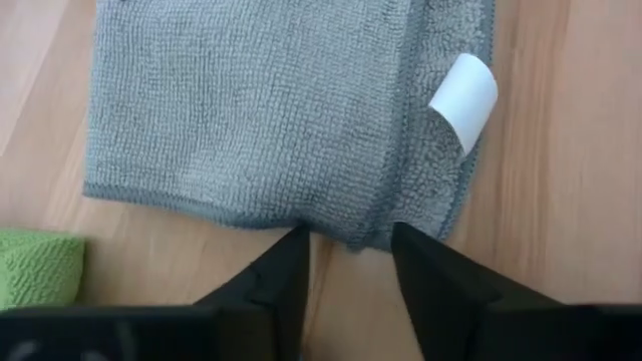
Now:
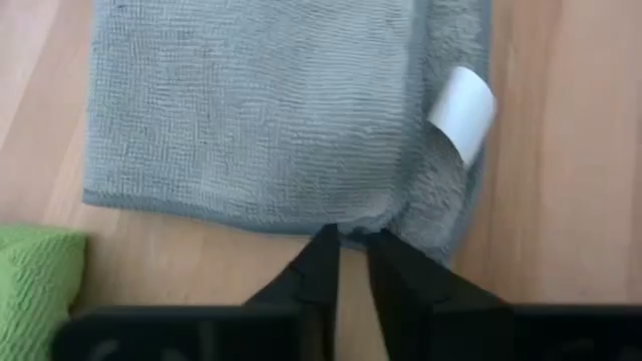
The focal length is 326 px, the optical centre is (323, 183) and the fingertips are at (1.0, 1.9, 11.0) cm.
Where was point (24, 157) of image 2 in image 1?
[25, 161]
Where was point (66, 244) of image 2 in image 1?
[64, 248]
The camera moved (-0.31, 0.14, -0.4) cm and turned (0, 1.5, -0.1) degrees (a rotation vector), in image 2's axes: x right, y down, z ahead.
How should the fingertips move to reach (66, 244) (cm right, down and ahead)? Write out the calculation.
Match in image 1: (64, 248)
Lens distortion: small
Corrected for the turn = (64, 248) rotated by (0, -1.5, 0.1) degrees = (50, 249)
Disparity in x = 50 − 66 = -16 px
Pixels from centre = 50 − 323 = -273 px
Depth = (focal length × move right − pixels from centre × move ahead) ÷ disparity = (326 × (-0.31) − (-273) × (-0.4)) ÷ (-16) = (-101.06 − 109.2) ÷ (-16) = -210.26 ÷ (-16) = 13.1 cm
Right of the camera ≈ -10.5 cm
Down from the camera ≈ 2.5 cm
Offset = (right, down, depth) − fingertips = (-10.5, 2.5, 13.1) − (1.0, 1.9, 11.0) = (-11.5, 0.6, 2.1) cm
Between the fingers? no
